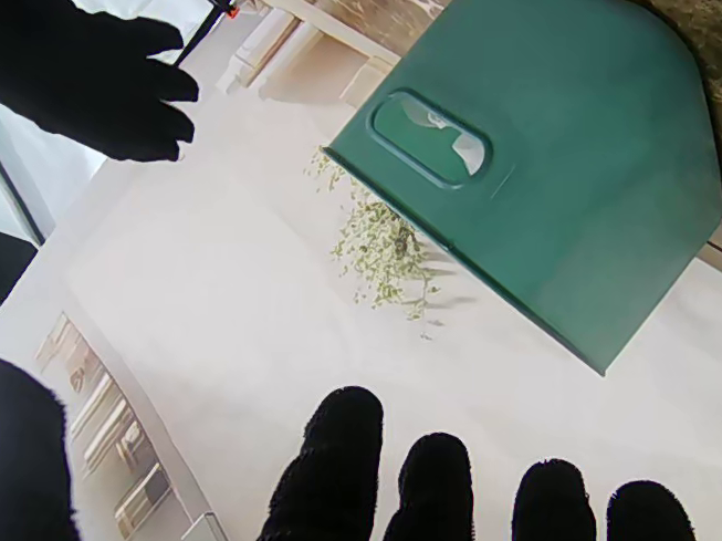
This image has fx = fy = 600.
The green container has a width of 14.1 cm.
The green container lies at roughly 27.5 cm from the camera.
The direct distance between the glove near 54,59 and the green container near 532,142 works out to 22.7 cm.
